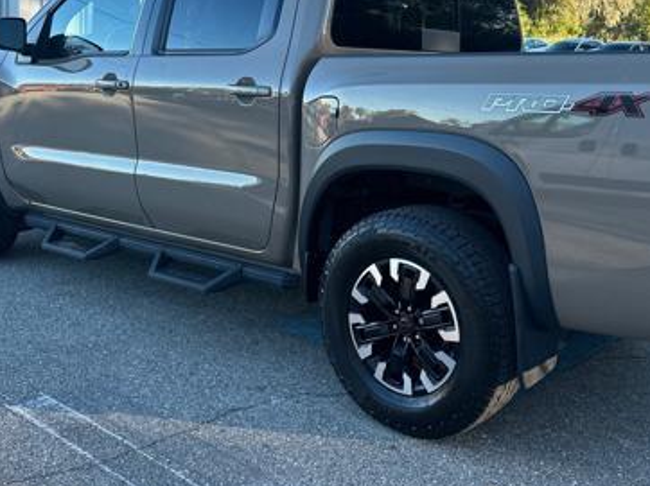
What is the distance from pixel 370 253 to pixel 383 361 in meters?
0.44

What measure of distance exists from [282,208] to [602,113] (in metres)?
1.52

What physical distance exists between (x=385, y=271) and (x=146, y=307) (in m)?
1.88

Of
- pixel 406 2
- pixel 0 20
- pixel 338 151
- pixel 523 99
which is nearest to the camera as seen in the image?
pixel 523 99

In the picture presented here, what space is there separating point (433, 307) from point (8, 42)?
2.97 meters

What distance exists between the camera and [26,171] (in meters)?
5.12

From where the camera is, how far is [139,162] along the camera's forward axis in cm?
439

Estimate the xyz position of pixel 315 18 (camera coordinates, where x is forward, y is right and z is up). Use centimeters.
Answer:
(365, -4, 95)

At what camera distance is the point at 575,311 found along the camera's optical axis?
296cm

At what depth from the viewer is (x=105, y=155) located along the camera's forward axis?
15.0ft

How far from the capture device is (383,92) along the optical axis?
334 centimetres

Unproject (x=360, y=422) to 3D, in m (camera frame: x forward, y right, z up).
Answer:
(3.57, 0.15, -0.72)

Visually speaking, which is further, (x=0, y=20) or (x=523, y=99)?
(x=0, y=20)

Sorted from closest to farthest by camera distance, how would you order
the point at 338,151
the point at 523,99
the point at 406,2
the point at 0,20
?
the point at 523,99, the point at 338,151, the point at 406,2, the point at 0,20

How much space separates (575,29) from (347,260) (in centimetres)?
4437

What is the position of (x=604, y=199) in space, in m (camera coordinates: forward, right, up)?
(2.78, 0.91, 0.14)

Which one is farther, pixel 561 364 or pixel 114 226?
pixel 114 226

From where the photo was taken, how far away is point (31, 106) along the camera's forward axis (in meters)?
5.00

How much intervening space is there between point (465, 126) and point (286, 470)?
1.39m

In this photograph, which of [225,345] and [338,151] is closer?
[338,151]

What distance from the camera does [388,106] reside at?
3.33 m

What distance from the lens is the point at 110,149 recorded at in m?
4.55

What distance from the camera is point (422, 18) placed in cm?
418
